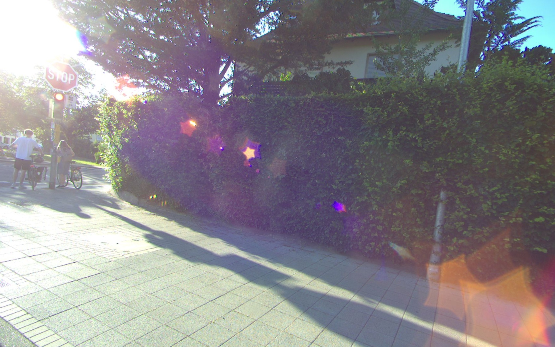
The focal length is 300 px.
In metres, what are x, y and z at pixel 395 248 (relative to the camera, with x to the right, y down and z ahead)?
(1.99, 1.21, 5.06)

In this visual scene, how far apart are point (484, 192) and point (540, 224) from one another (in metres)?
0.75

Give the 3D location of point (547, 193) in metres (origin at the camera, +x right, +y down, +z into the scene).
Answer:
(3.60, 0.26, 4.02)

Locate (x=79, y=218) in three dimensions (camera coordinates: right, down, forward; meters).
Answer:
(-4.18, 0.91, 6.42)

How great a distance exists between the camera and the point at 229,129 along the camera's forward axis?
6.65 m

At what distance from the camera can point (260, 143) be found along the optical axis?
631 cm

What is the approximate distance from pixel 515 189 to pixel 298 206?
3.52 metres

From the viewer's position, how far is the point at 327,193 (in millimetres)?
5666

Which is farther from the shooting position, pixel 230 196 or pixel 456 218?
pixel 230 196

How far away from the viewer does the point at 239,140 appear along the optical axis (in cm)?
659

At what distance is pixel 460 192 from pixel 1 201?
10007mm

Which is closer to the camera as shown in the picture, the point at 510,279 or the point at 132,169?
the point at 510,279

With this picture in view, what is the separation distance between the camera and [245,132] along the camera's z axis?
6441 mm

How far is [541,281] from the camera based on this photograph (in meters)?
4.15

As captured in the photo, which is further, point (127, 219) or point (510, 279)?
point (127, 219)

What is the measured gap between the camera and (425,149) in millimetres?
4765

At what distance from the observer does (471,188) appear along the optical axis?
4.41 m

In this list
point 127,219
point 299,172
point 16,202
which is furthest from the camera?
point 16,202

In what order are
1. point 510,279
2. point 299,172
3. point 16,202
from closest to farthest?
1. point 510,279
2. point 299,172
3. point 16,202

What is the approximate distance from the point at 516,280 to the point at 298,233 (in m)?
3.52

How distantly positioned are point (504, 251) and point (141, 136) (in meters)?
7.97

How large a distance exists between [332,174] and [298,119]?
1.25 metres

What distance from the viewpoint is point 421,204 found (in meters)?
4.85
